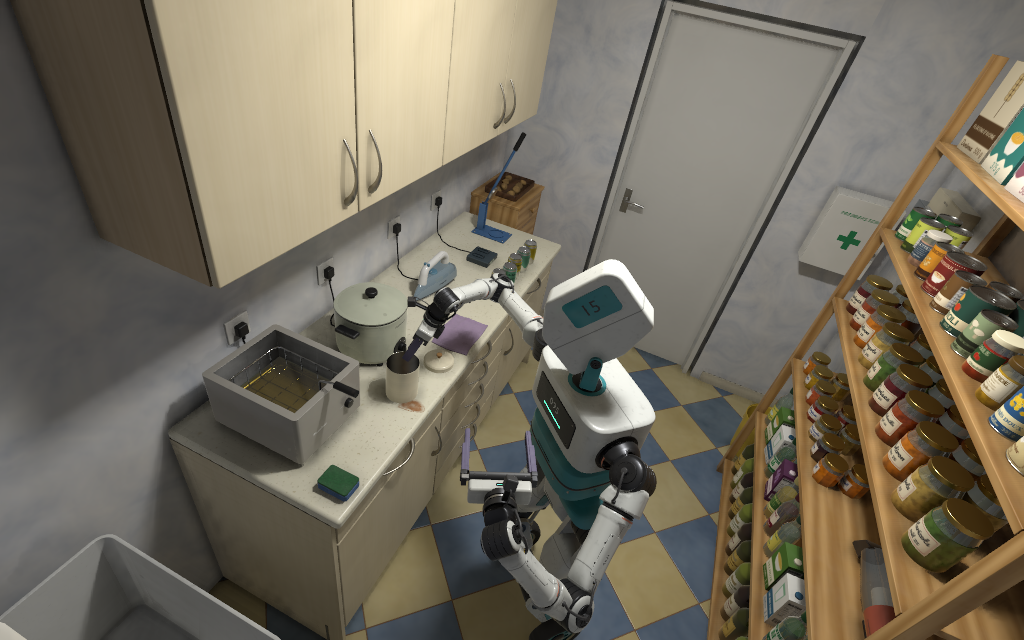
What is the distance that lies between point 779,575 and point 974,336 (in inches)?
38.61

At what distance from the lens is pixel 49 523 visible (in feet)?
3.978

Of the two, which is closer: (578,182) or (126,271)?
(126,271)

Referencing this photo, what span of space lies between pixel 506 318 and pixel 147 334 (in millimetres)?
1354

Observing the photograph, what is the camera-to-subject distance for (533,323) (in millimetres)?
1539

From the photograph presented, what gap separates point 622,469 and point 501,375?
1518mm

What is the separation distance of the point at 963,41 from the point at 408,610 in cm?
322.0

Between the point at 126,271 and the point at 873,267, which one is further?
the point at 873,267

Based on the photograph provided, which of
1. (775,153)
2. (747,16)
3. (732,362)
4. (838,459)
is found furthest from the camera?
(732,362)

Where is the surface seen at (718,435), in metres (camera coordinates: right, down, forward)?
(1.237, 0.692, 3.004)

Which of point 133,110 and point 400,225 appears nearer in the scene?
point 133,110

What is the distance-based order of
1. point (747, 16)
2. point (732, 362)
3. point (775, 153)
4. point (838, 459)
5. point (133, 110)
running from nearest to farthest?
1. point (133, 110)
2. point (838, 459)
3. point (747, 16)
4. point (775, 153)
5. point (732, 362)

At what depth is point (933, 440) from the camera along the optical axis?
122.5cm

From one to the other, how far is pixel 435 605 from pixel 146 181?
181.0cm

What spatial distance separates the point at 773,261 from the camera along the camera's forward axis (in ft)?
9.203

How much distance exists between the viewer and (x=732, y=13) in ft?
7.862

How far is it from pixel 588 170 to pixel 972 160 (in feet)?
5.793

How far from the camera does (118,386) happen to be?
124.9cm

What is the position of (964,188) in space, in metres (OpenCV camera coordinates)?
(1.922, -0.559, 2.131)

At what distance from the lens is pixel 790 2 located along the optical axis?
87.07 inches

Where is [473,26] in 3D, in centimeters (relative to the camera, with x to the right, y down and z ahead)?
(-11.9, -90.4, 154.5)

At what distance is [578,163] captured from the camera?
116.43 inches

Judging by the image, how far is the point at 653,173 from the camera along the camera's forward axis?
2.880m
